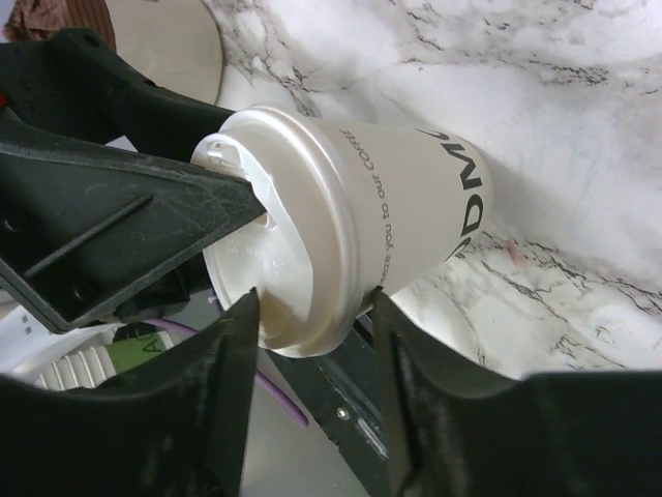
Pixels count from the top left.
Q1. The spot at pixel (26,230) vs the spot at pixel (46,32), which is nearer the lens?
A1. the spot at pixel (26,230)

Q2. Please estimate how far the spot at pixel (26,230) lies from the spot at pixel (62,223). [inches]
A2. about 0.4 inches

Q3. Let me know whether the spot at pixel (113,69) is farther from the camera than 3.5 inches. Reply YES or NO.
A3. YES

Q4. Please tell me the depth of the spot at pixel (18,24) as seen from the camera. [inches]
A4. about 11.6 inches

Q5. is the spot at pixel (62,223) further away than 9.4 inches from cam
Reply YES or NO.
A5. NO

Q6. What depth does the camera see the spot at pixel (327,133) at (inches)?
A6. about 4.9 inches

